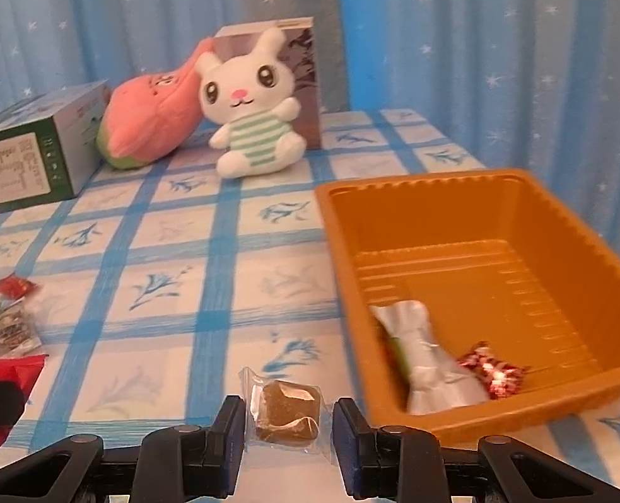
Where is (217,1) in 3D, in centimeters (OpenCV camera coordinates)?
(-17.2, -49.1, 81.7)

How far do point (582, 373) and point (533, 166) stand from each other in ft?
2.057

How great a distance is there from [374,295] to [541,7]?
64.2 cm

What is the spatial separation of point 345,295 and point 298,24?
1.496 ft

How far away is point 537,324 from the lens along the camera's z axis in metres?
0.346

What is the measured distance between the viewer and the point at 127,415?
0.978 ft

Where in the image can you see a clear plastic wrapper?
[289,411]

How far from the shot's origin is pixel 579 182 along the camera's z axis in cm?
86.1

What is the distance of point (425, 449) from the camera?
84mm

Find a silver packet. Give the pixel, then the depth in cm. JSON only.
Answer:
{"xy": [427, 357], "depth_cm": 29.1}

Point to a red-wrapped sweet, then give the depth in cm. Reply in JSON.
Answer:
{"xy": [491, 370], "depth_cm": 28.9}

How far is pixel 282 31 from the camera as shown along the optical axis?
58.0 centimetres

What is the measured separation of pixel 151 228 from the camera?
514mm

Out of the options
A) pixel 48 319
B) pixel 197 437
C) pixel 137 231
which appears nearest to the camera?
pixel 197 437

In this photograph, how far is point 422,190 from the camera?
431 millimetres

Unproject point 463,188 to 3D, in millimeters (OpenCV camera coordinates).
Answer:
(146, -62, 434)

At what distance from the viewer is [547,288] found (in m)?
0.376

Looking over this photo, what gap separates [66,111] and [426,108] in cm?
62.1

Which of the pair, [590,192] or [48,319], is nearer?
[48,319]

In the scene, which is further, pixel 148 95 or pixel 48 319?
pixel 148 95
